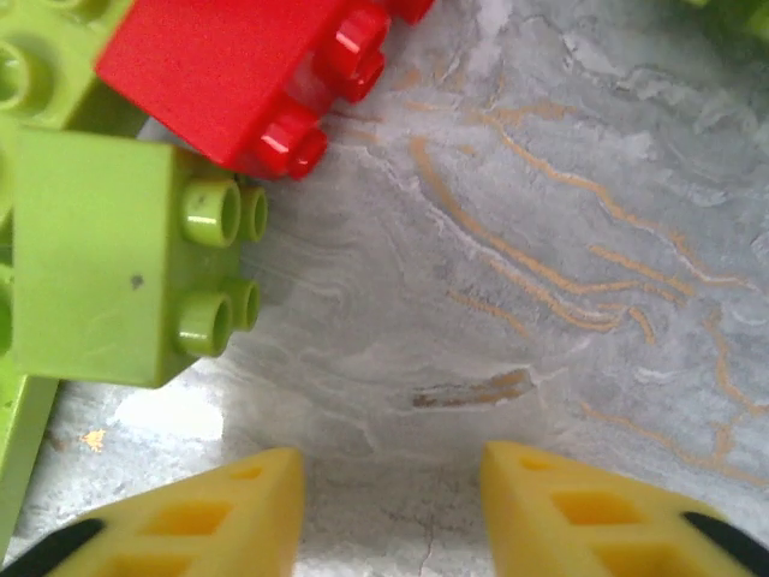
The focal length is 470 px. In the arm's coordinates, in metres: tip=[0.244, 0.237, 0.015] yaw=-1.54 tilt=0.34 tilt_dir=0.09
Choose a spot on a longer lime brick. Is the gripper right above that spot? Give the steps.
Longer lime brick: pixel (25, 396)
Spot straight below the gripper: (391, 462)
Gap right in the image: about -0.063 m
Gap up in the image: about 0.019 m
Image right, in the arm's axes = (cos(yaw), sin(yaw)) = (cos(-1.54), sin(-1.54)) = (0.031, -1.000)
Image up, in the arm's axes = (-sin(yaw), cos(yaw)) = (1.000, 0.031)
Move = gap right * image right + gap up * image up = -0.063 * (0.031, -1.000) + 0.019 * (1.000, 0.031) = (0.017, 0.064) m
Target = tip + move = (0.244, 0.237) + (0.017, 0.064) = (0.261, 0.301) m
Length of the move = sqrt(0.017^2 + 0.064^2) = 0.066 m
Lined up (within 0.02 m)? 0.066 >= 0.02, so no
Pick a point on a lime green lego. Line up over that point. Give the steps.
Lime green lego: pixel (132, 227)
Spot straight below the gripper: (391, 462)
Gap right in the image: about -0.031 m
Gap up in the image: about 0.047 m
Image right, in the arm's axes = (cos(yaw), sin(yaw)) = (cos(-1.54), sin(-1.54)) = (0.031, -1.000)
Image up, in the arm's axes = (-sin(yaw), cos(yaw)) = (1.000, 0.031)
Move = gap right * image right + gap up * image up = -0.031 * (0.031, -1.000) + 0.047 * (1.000, 0.031) = (0.046, 0.032) m
Target = tip + move = (0.244, 0.237) + (0.046, 0.032) = (0.290, 0.269) m
Length of the move = sqrt(0.046^2 + 0.032^2) = 0.056 m
Already lined up (within 0.02 m)? 0.056 >= 0.02, so no
